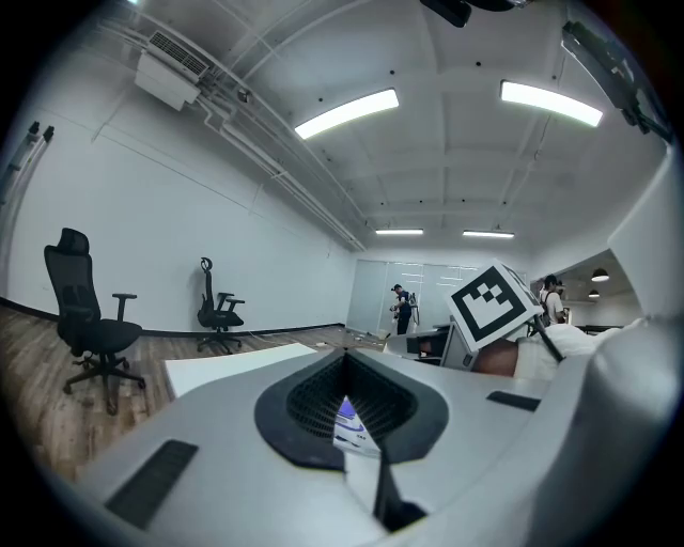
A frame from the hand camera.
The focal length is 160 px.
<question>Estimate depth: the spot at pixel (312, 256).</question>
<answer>367 centimetres</answer>
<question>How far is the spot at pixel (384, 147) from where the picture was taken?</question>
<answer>240 centimetres</answer>
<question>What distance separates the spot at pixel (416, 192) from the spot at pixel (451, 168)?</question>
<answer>102 centimetres</answer>
